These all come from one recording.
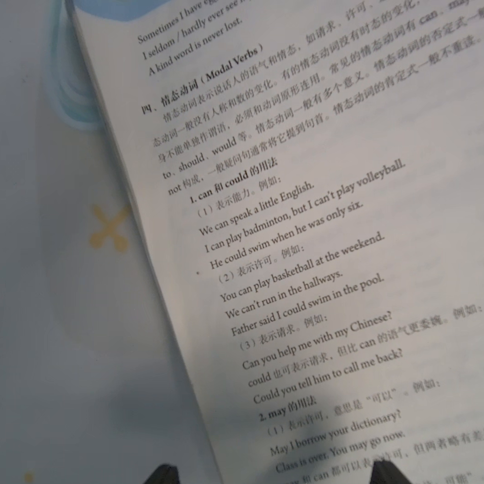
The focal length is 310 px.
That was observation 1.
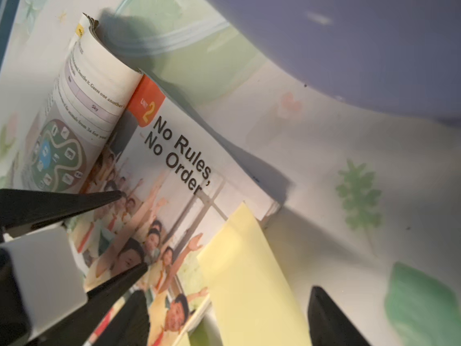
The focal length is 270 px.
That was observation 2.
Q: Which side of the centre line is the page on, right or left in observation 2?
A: left
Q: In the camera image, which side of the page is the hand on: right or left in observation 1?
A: left
